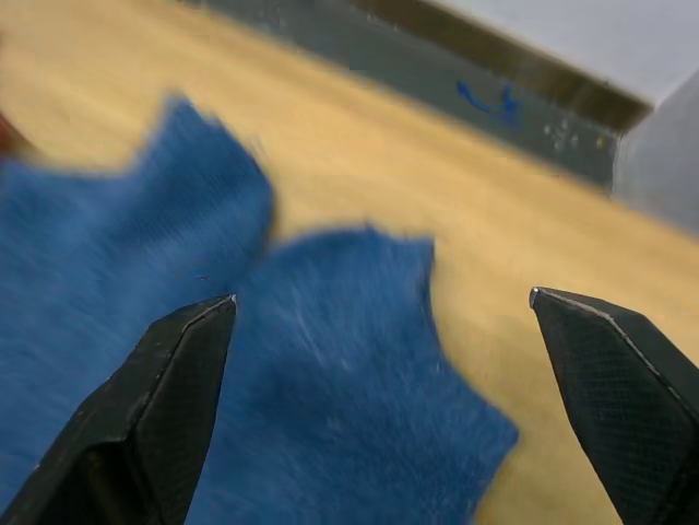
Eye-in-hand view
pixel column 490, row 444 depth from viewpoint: 12cm
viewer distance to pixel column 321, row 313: 13cm
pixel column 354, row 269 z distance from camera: 14cm
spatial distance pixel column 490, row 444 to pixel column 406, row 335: 4cm
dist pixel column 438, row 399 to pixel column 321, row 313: 4cm
